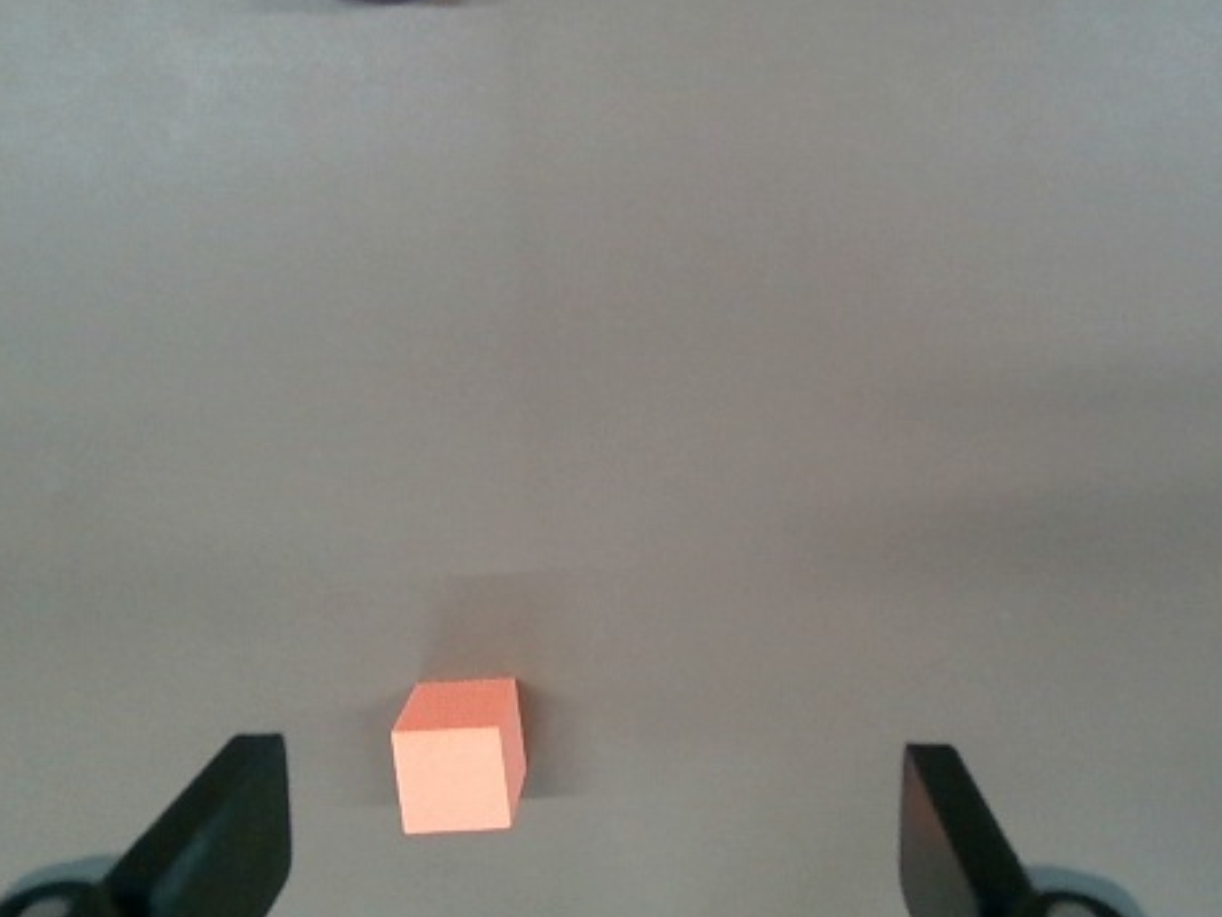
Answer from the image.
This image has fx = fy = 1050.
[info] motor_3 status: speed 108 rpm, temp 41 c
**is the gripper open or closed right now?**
the gripper is open, with its two fingers spread wide apart.

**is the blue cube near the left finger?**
the cube is orange, not blue

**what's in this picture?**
a small orange cube sits on a plain grey surface between two dark gripper fingers, with a bit of something dark at the top edge.

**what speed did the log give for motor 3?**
108 rpm

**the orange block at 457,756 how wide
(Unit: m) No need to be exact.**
0.08 m

